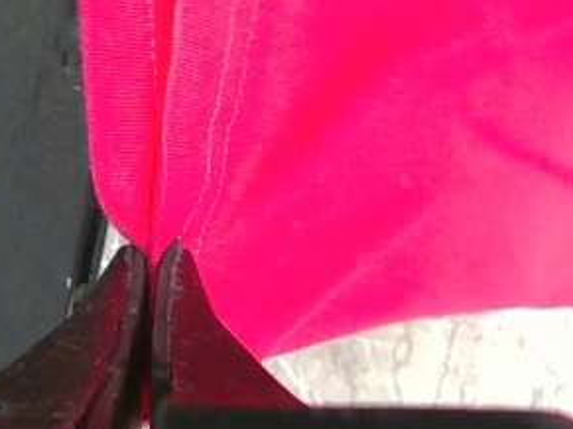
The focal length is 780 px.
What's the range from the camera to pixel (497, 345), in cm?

25 centimeters

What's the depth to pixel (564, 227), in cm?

23 centimeters

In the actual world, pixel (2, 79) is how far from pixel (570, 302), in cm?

18 centimeters

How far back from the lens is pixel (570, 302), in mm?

244 millimeters

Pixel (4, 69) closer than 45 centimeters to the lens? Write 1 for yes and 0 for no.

1

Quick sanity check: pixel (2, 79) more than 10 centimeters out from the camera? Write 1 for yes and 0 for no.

1

